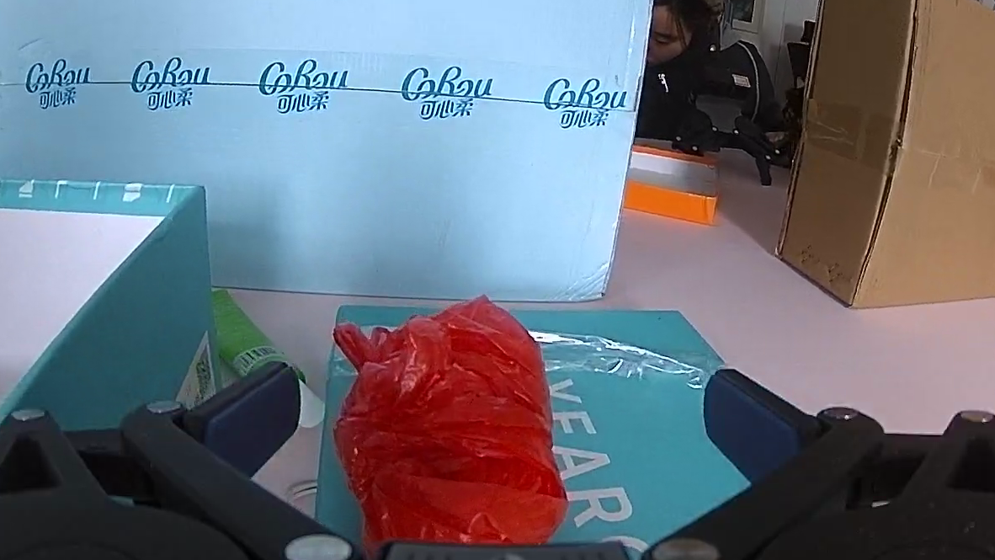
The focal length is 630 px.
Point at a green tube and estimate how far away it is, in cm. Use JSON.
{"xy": [242, 339], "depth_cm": 29.5}
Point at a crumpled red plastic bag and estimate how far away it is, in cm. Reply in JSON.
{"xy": [449, 428], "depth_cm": 14.7}
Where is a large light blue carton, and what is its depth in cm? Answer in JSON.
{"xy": [301, 80], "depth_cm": 33.2}
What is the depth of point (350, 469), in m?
0.151
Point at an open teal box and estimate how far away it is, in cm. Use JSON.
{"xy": [101, 324], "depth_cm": 12.4}
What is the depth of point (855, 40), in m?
0.427
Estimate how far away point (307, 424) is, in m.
0.259
